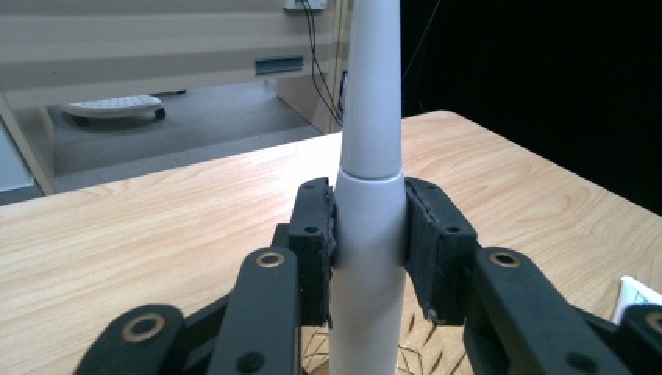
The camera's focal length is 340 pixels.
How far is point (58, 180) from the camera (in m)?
1.20
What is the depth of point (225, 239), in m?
0.29
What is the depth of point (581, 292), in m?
0.28
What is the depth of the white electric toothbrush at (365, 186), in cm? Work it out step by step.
True size ≈ 1.8 cm
Edge pixels: (336, 186), (403, 188)
Size in the image = √((403 − 336)² + (188 − 186)²) = 67 px
Distance = focal length × true size ÷ size in the image = 340 × 1.8 ÷ 67 = 9.1 cm
